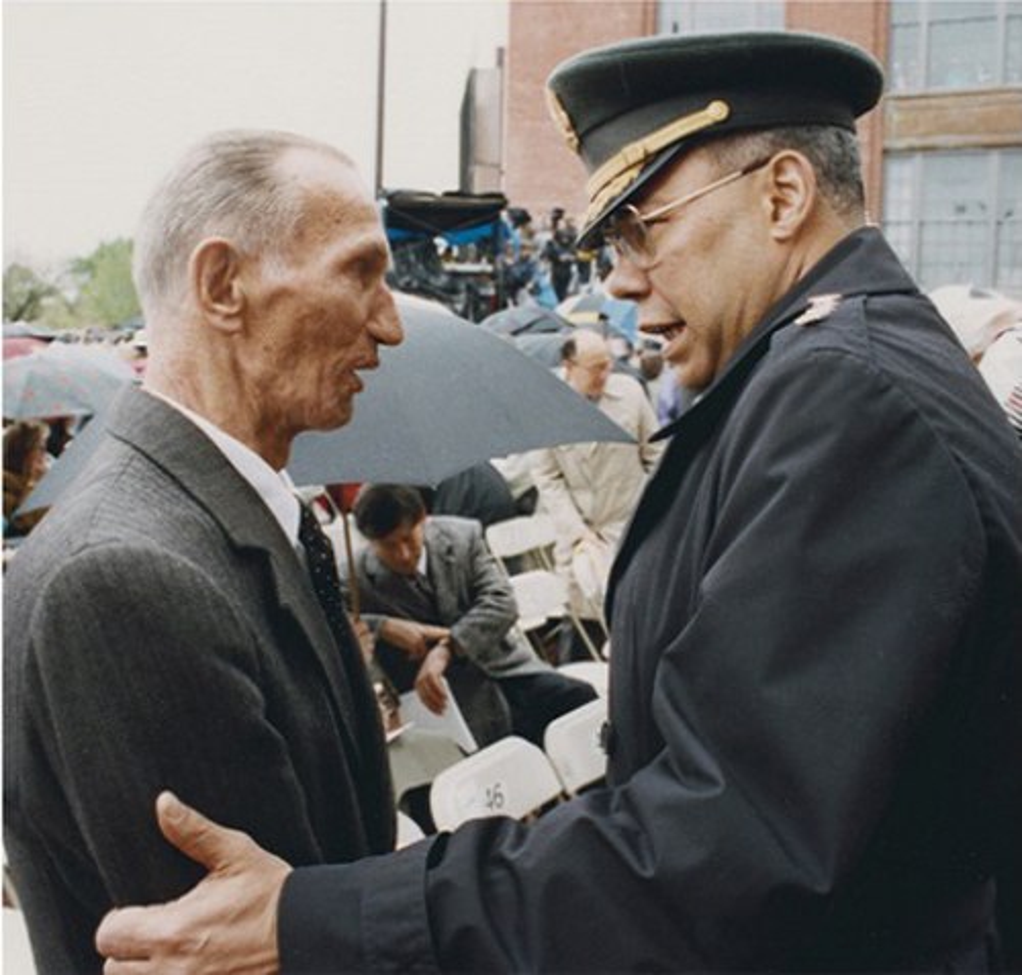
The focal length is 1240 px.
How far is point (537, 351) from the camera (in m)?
8.477
